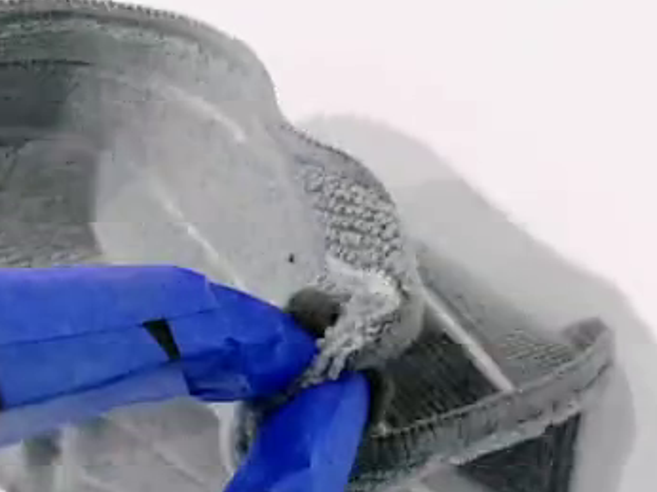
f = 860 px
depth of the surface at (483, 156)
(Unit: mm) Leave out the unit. 217
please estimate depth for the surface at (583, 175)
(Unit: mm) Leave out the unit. 199
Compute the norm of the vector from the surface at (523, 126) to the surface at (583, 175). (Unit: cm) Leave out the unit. 2.1
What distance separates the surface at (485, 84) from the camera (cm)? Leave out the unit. 21.8
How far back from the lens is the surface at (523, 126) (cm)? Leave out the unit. 21.0
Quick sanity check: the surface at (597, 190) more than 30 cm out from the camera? Nope.
